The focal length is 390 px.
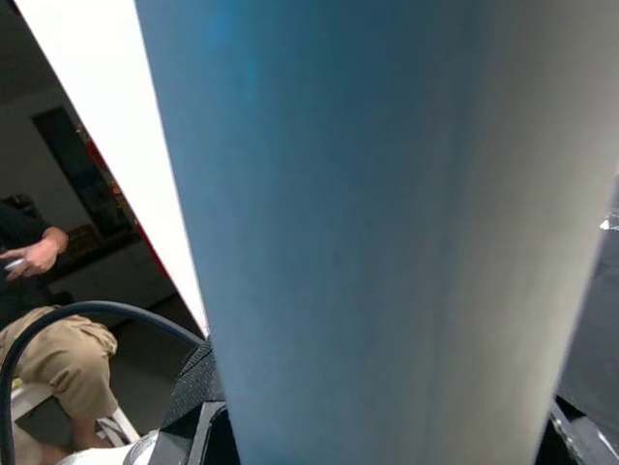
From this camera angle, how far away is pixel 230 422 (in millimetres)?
65

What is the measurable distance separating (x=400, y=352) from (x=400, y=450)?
0.066ft

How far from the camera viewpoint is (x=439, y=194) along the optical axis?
0.043 m

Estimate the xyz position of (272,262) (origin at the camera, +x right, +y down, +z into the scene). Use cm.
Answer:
(-0.5, 0.4, 4.9)

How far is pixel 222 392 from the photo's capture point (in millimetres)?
65

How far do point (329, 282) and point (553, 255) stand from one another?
28mm

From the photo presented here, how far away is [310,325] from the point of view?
0.170ft

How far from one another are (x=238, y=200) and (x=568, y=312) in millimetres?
49

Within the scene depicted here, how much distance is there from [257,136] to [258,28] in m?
0.011

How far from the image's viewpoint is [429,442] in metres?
0.060

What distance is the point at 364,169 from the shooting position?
0.042 metres

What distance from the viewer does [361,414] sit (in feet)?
0.189

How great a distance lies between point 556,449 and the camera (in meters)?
0.064

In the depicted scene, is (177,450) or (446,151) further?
(177,450)

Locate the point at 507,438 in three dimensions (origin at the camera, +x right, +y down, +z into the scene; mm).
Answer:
(32, 34, 62)

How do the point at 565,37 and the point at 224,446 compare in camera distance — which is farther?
the point at 224,446

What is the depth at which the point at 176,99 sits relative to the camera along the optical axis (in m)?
0.046

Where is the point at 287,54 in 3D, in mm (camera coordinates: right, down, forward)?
(-2, -18, 40)

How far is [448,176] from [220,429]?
0.177ft

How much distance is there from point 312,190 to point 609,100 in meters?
0.033

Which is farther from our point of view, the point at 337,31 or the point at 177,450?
the point at 177,450
